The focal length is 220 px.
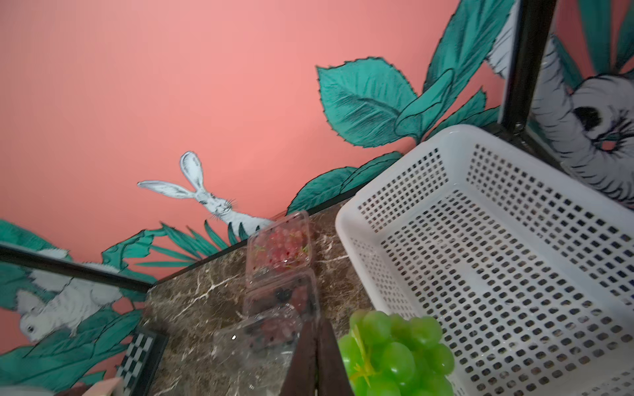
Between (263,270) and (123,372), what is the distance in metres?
0.535

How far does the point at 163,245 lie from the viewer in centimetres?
67.8

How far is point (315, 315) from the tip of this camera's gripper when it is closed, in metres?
0.320

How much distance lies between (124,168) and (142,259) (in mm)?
393

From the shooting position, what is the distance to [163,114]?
0.387m

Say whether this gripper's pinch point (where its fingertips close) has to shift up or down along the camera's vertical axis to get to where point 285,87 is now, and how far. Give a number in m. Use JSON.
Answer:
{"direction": "up", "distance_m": 0.230}

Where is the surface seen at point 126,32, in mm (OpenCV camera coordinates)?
(-252, -216, 299)

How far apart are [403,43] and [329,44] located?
110mm

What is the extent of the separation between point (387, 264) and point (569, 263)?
0.234 m

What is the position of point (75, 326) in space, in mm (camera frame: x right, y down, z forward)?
(-713, 343, 662)

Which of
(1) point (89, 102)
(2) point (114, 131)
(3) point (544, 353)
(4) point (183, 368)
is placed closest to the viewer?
(3) point (544, 353)

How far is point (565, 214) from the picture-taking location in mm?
268

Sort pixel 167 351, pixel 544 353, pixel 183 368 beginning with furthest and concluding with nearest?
pixel 167 351 → pixel 183 368 → pixel 544 353

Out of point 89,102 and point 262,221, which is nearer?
point 89,102

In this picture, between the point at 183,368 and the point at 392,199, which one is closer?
the point at 392,199

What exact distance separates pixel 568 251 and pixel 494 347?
0.148m

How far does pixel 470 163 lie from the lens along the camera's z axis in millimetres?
364

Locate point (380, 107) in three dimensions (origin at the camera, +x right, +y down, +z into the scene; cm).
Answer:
(12.2, -16.4, 40.5)

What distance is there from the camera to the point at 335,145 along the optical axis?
462 mm

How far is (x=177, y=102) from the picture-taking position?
0.375 meters

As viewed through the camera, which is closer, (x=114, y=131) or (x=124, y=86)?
(x=124, y=86)

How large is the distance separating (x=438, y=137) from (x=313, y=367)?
0.383 metres

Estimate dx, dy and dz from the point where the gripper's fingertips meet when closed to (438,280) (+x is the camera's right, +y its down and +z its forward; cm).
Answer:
(20.2, 6.7, 26.7)

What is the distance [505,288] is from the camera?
0.315 meters

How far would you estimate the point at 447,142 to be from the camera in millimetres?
357

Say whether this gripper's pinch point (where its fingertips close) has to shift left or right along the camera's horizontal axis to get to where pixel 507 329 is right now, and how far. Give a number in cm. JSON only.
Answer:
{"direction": "right", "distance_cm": 25.9}

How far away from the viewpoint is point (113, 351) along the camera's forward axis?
0.711m
